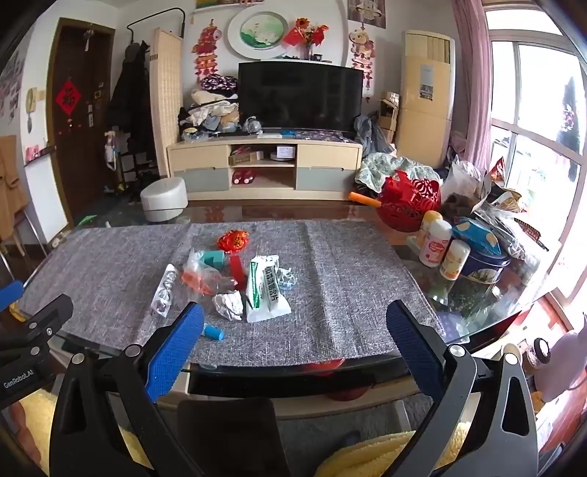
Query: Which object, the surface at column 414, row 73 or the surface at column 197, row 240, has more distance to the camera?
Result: The surface at column 414, row 73
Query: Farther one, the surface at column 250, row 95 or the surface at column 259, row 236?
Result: The surface at column 250, row 95
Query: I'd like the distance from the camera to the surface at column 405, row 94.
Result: About 1.47 m
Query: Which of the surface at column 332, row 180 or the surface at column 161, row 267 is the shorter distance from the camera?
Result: The surface at column 161, row 267
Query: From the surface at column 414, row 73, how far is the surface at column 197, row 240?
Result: About 2.05 m
